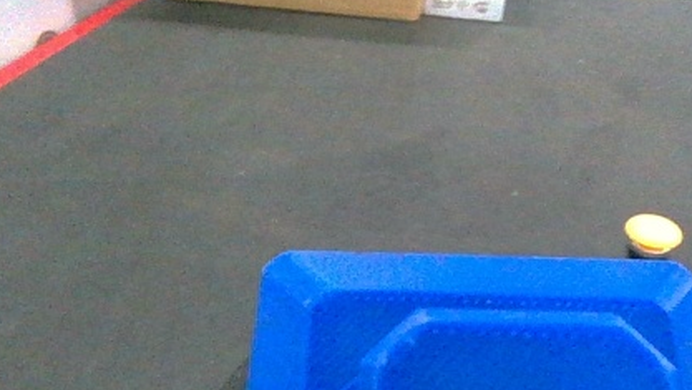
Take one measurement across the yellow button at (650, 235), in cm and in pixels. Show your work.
True size ≈ 4.1 cm
Opposite edges: (624, 235), (682, 235)
Size in pixels = 682 - 624 = 58 px
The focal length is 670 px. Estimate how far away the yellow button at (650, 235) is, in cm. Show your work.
Depth = focal length × true size / size in pixels = 670 × 4.1 / 58 = 47.4 cm
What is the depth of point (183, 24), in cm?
109.7
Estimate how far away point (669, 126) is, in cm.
85.1
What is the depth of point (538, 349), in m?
0.067
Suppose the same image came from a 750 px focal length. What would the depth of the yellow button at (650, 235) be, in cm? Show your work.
Depth = focal length × true size / size in pixels = 750 × 4.1 / 58 = 53.0 cm
